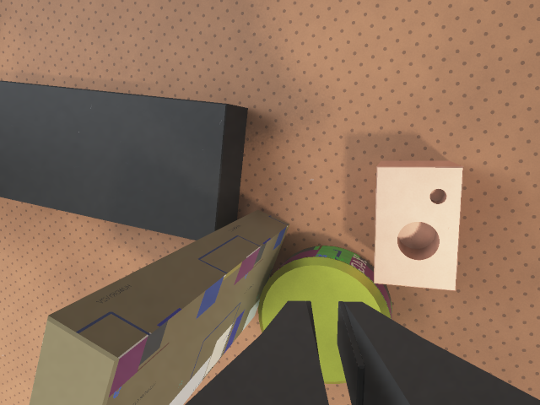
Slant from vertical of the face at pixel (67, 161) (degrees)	90 deg
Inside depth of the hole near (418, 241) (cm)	2.1 cm
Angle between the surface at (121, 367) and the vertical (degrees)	0 deg
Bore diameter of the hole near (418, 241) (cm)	2.0 cm
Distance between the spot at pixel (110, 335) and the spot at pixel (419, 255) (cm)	15.5 cm
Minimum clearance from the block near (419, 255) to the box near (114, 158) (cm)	9.4 cm
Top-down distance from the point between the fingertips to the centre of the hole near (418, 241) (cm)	2.9 cm
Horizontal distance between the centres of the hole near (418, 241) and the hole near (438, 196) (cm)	2.4 cm
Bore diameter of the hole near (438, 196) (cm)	0.8 cm
